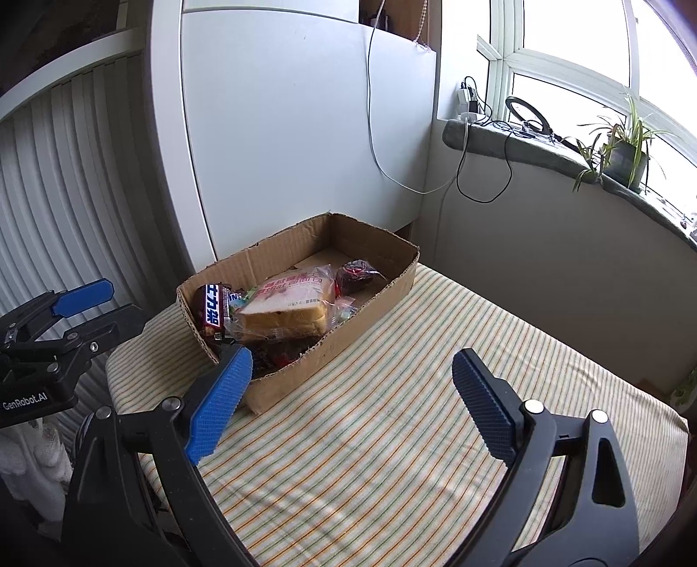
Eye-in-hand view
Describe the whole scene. An open box of packaged snacks sits on a striped cloth in a corner beside a pale cabinet. Black gripper arms with blue pads reach in from the left and bottom edges. To the right, a potted plant and some cables rest on a ledge under bright windows.
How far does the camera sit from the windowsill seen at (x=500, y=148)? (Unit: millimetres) 528
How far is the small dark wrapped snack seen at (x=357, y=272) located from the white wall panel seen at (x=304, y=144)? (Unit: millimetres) 232
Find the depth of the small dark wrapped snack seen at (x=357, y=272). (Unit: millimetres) 322
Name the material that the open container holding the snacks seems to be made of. Brown cardboard
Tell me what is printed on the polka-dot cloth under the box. The cloth is striped, not polka-dotted.
